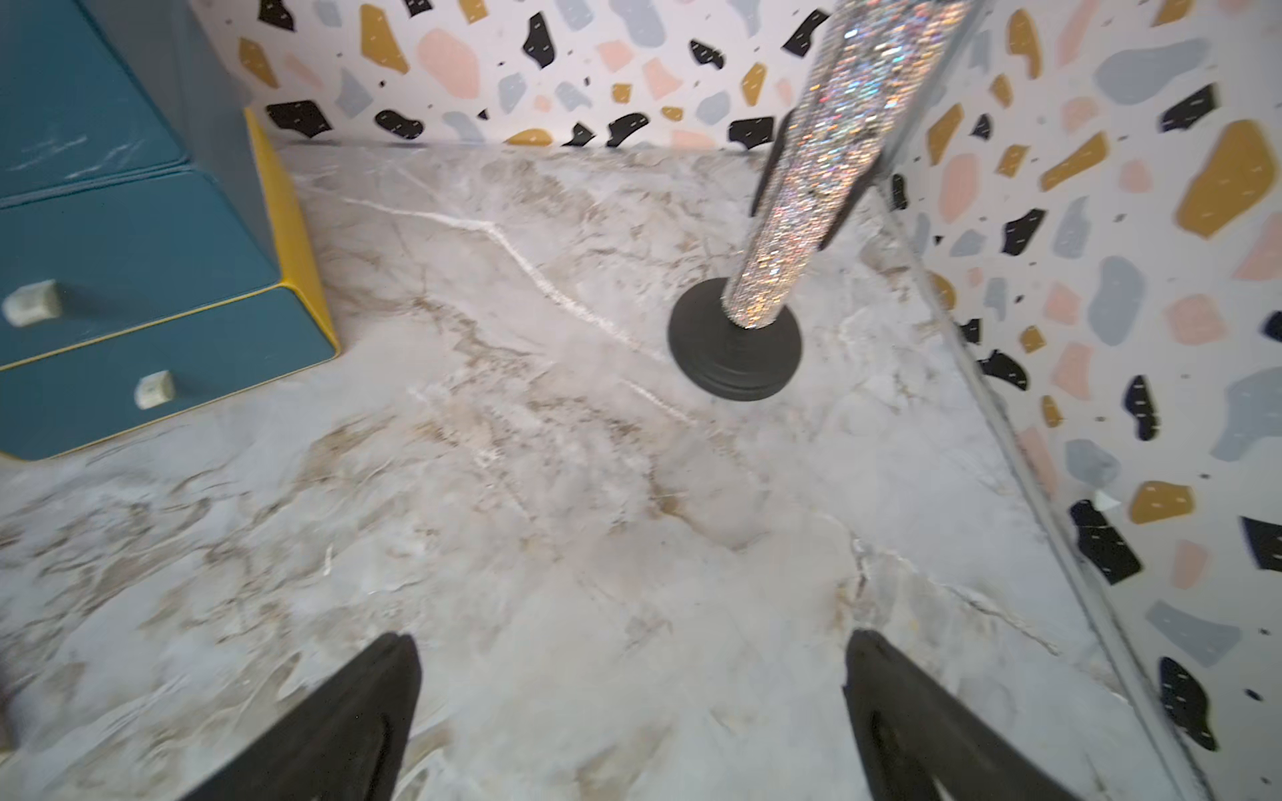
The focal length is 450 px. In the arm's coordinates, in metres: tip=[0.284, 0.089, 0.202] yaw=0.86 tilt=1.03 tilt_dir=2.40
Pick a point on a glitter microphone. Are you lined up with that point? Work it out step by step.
Glitter microphone: pixel (825, 159)
Where the gripper would land if lowered straight down: (618, 683)
Gap right in the image ≈ 0.078 m
Gap up in the image ≈ 0.168 m
Image right, in the arm's axes = (cos(yaw), sin(yaw)) = (cos(0.86), sin(0.86)) = (0.652, 0.758)
Image up, in the arm's axes = (-sin(yaw), cos(yaw)) = (-0.758, 0.652)
Move = gap right * image right + gap up * image up = 0.078 * (0.652, 0.758) + 0.168 * (-0.758, 0.652) = (-0.076, 0.169) m
Goal = tip + move = (0.284, 0.089) + (-0.076, 0.169) = (0.208, 0.258) m
Length of the move = sqrt((-0.076)^2 + 0.169^2) = 0.185 m
Lined up (within 0.02 m)? 0.185 >= 0.02, so no
